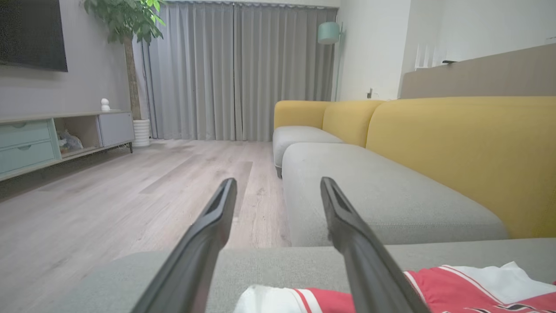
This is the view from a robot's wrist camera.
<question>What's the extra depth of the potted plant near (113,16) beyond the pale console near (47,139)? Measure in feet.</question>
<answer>about 2.7 ft</answer>
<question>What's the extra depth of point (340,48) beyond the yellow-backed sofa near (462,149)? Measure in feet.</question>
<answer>about 7.8 ft</answer>
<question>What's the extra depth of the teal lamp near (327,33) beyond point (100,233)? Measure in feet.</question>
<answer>about 6.1 ft</answer>
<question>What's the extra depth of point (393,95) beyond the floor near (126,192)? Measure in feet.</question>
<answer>about 1.1 ft</answer>
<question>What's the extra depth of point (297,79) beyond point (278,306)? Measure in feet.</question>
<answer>about 10.7 ft</answer>
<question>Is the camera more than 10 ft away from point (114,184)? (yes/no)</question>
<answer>no</answer>
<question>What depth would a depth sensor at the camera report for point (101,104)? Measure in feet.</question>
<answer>about 7.6 ft</answer>
